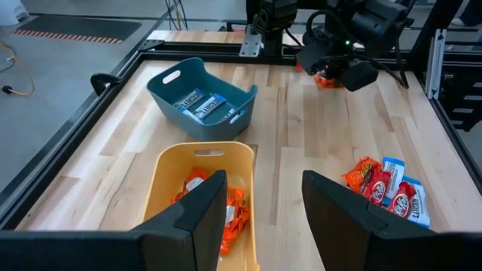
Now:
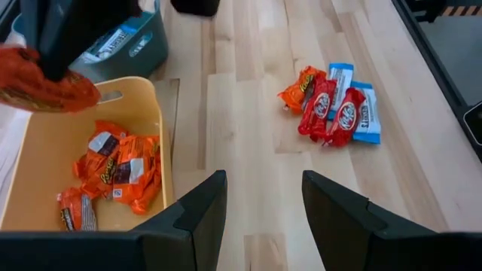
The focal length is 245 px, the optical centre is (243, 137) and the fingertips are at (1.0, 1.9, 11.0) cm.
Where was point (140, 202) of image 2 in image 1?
[227, 243]
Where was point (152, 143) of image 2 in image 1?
[241, 195]
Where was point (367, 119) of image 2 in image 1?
[417, 211]
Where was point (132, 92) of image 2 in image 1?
[231, 153]
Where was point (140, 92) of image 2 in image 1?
[239, 154]
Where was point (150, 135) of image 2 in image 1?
[238, 189]
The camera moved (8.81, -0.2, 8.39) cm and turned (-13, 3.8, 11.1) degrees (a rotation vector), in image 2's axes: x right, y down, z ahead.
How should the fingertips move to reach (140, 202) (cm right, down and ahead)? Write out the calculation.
In image 1: (227, 243)
Lens distortion: small
Without the rotation = (227, 243) rotated by (13, -3.8, -11.1) degrees = (227, 185)
Parallax in x = 227 − 140 = 87 px
Pixels from centre = 227 − 243 = -16 px
Depth = (focal length × move right − pixels from centre × move ahead) ÷ parallax = (245 × 8.81 − (-16) × 8.39) ÷ 87 = (2158.45 − (-134.24)) ÷ 87 = 2292.69 ÷ 87 = 26.4 cm
Right of the camera = (x − centre x) × depth ÷ focal length = (140 − 243) × 26.4 ÷ 245 = -11.1 cm
Down from the camera = (y − centre y) × depth ÷ focal length = (202 − 137) × 26.4 ÷ 245 = 7.0 cm
From the fingertips = (right, down, depth) − fingertips = (-11.1, 7.0, 26.4) − (1.0, 1.9, 11.0) = (-12.1, 5.1, 15.4) cm
Between the fingers? no
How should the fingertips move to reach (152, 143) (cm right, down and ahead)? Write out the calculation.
In image 1: (241, 195)
Lens distortion: small
Without the rotation = (241, 195) rotated by (13, -3.8, -11.1) degrees = (231, 140)
Parallax in x = 231 − 152 = 79 px
Pixels from centre = 231 − 243 = -12 px
Depth = (focal length × move right − pixels from centre × move ahead) ÷ parallax = (245 × 8.81 − (-12) × 8.39) ÷ 79 = (2158.45 − (-100.68)) ÷ 79 = 2259.13 ÷ 79 = 28.6 cm
Right of the camera = (x − centre x) × depth ÷ focal length = (152 − 243) × 28.6 ÷ 245 = -10.6 cm
Down from the camera = (y − centre y) × depth ÷ focal length = (143 − 137) × 28.6 ÷ 245 = 0.7 cm
From the fingertips = (right, down, depth) − fingertips = (-10.6, 0.7, 28.6) − (1.0, 1.9, 11.0) = (-11.6, -1.2, 17.6) cm
Between the fingers? no
